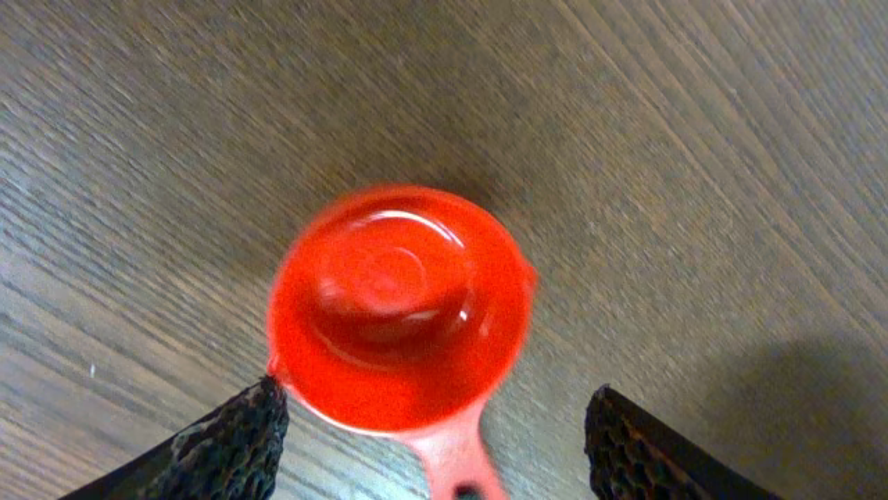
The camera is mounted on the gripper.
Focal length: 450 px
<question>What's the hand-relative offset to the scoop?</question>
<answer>left by 1.2 cm, up by 0.3 cm, forward by 3.4 cm</answer>
